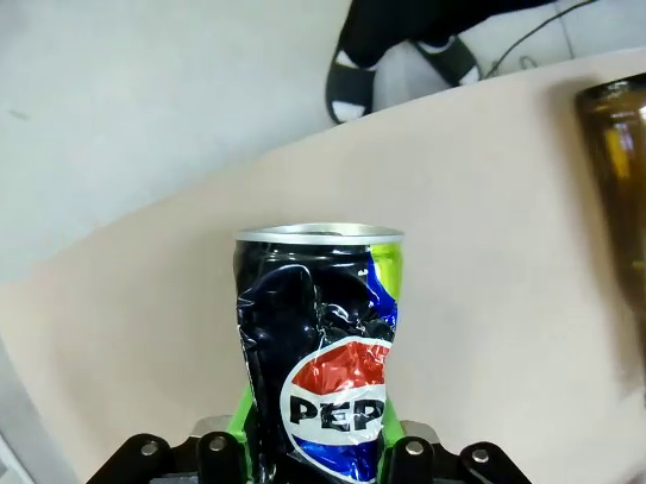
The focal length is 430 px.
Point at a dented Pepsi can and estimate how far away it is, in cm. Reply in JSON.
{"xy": [318, 284], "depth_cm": 11.4}
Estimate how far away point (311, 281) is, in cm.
11.4
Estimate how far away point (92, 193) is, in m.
1.045
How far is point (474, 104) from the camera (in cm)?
17.6
